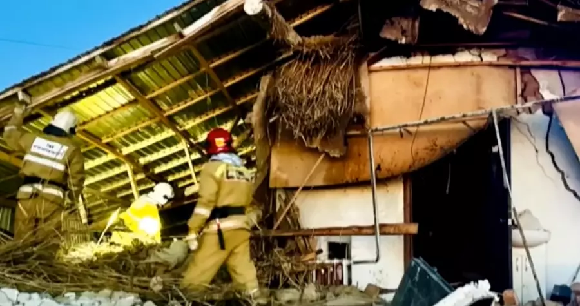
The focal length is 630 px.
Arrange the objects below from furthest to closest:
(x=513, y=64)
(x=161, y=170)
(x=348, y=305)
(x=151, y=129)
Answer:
(x=161, y=170) > (x=151, y=129) > (x=513, y=64) > (x=348, y=305)

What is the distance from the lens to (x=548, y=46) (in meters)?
6.33

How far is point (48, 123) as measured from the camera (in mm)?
7609

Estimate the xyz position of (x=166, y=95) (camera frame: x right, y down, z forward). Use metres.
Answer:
(-1.46, -0.68, 7.46)

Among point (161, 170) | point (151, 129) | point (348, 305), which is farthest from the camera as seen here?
point (161, 170)

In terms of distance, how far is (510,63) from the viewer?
6.33 m

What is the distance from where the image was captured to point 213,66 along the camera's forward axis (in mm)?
6879

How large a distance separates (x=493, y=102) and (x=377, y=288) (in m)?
2.17

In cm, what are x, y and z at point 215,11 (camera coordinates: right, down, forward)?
(-69, -131, 584)

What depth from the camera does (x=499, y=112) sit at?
584cm

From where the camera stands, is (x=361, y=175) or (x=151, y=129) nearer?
(x=361, y=175)

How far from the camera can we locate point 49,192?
666 cm

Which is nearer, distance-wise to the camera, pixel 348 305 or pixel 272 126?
pixel 348 305

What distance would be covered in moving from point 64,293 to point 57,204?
5.07 feet

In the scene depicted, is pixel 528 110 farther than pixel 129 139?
No

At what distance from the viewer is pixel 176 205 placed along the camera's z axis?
34.8 feet

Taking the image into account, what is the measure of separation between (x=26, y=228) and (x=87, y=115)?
1705 mm

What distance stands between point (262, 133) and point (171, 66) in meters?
1.26

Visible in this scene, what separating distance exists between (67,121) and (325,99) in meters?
2.84

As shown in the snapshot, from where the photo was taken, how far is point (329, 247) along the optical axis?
22.1 feet

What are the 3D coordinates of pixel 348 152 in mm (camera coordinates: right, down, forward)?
(614, -10, 6551)

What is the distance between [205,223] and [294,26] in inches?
92.7

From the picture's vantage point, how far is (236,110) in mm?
8078
